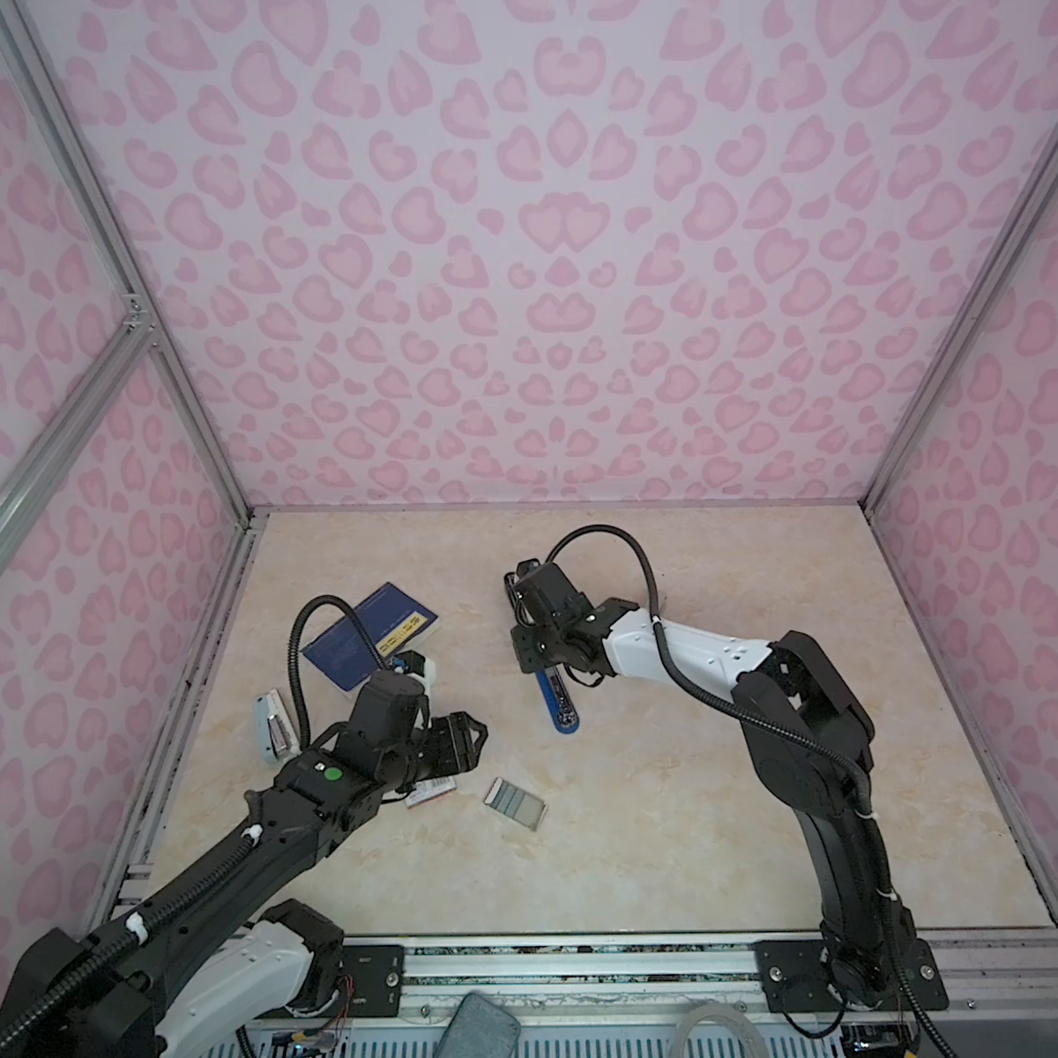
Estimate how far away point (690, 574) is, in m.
1.14
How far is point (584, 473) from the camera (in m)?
1.21
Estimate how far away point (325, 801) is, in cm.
56.9
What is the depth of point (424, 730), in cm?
74.2
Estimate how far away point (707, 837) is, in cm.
85.5
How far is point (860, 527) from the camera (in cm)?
121.9
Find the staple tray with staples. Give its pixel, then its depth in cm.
(523, 808), 87.4 cm
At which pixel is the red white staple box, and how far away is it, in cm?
(424, 791), 88.3 cm
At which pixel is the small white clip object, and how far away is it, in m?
(275, 725), 0.946 m
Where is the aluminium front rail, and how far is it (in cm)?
(987, 972), 76.5 cm
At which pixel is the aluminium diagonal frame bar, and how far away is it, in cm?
(124, 345), 87.9 cm
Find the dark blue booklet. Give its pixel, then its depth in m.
(397, 622), 1.050 m
